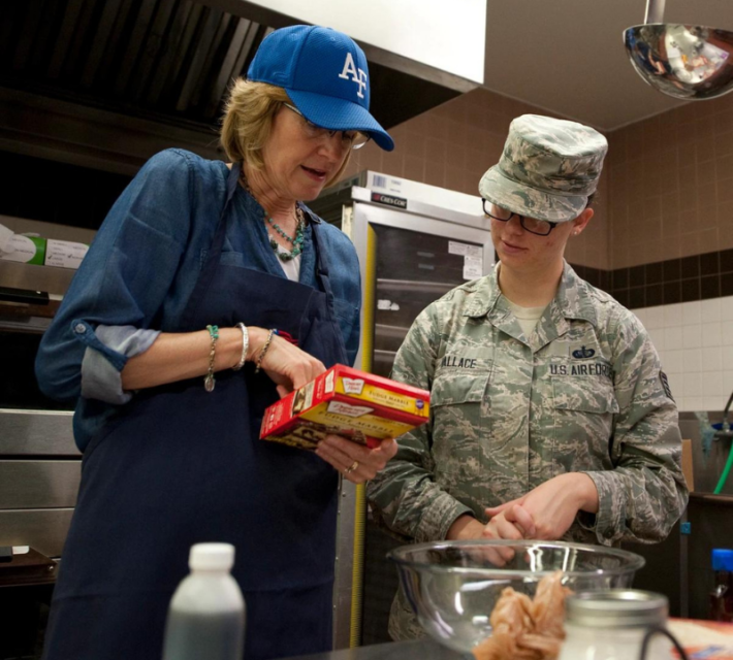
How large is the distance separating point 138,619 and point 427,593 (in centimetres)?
47

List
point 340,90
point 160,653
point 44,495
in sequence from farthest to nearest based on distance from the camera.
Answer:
1. point 44,495
2. point 340,90
3. point 160,653

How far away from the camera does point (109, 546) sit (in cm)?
104

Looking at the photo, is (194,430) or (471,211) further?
(471,211)

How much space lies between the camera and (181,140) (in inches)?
102

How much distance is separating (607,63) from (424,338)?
351cm

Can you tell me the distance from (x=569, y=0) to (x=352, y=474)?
132 inches

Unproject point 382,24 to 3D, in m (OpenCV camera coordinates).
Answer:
(0.05, -0.87, 2.16)

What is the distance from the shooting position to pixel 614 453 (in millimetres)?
1385

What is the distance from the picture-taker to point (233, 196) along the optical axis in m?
1.25

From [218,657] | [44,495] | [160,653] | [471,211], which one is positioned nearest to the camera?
[218,657]

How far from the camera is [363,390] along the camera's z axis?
838mm

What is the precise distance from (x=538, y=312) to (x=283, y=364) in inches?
22.6

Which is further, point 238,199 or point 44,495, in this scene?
point 44,495

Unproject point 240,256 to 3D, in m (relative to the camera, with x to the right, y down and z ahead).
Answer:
(-0.20, -0.12, 1.20)

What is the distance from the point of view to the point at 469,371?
1.38 m

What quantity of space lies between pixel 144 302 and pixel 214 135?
1.63 meters

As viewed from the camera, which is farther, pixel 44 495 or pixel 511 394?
pixel 44 495

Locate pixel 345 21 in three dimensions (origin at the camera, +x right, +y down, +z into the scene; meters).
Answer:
(-0.06, -0.85, 2.09)

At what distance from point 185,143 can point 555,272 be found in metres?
1.58

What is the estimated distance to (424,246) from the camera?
2.76 metres

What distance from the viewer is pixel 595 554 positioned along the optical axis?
2.79 ft

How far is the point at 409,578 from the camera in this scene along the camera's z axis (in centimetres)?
79
